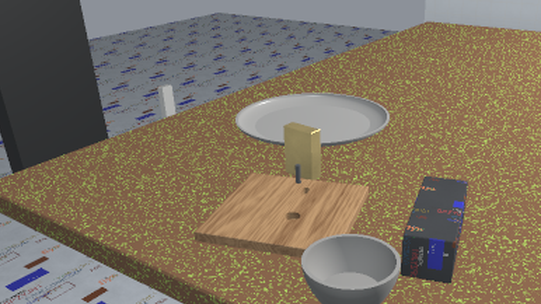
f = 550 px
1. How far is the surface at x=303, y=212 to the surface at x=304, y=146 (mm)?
111 mm
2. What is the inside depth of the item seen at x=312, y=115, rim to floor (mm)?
13 mm
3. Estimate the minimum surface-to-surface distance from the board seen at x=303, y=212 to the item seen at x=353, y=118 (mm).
92 mm
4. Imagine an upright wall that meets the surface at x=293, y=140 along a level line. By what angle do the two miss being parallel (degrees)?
0°
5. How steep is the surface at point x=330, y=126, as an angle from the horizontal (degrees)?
0°
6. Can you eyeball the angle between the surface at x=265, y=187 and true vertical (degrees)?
90°
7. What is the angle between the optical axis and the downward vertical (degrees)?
68°
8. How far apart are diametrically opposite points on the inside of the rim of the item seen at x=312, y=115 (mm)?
233 mm
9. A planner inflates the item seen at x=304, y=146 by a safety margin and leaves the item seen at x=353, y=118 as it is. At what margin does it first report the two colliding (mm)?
45 mm
